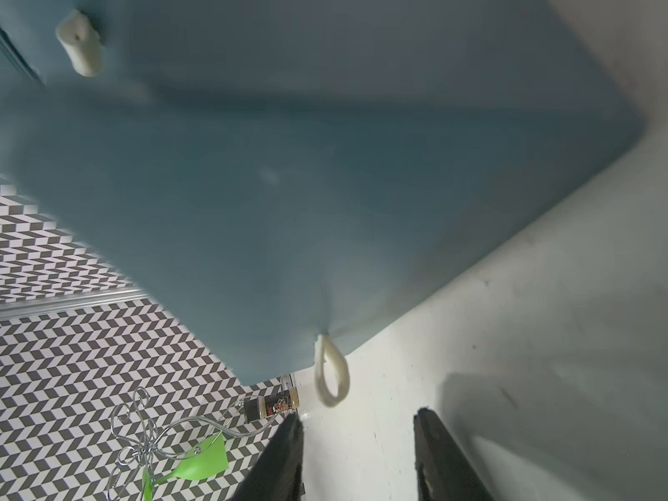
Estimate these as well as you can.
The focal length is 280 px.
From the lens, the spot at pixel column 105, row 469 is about 64cm away.
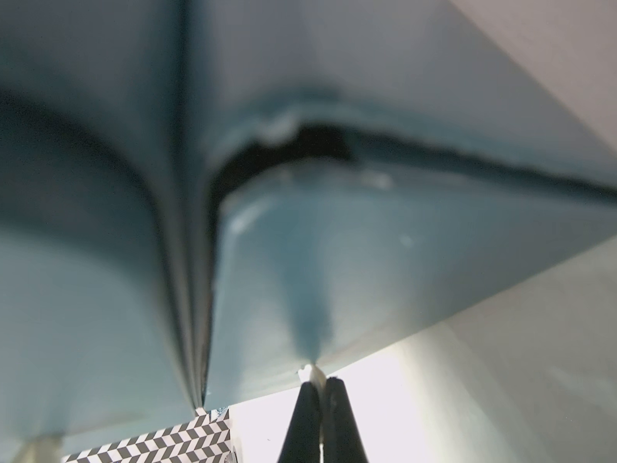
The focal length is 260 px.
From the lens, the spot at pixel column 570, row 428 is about 6cm away.
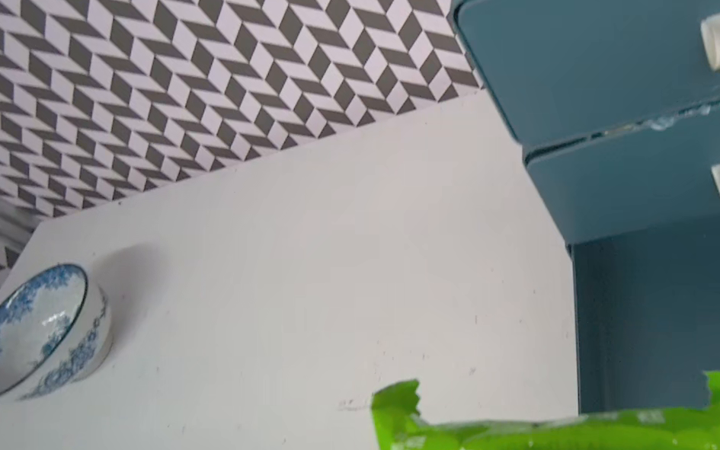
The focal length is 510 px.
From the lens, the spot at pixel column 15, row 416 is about 59cm away.
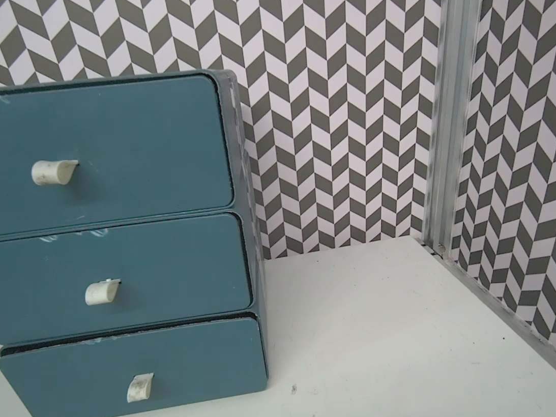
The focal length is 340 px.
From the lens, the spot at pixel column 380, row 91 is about 46cm away.
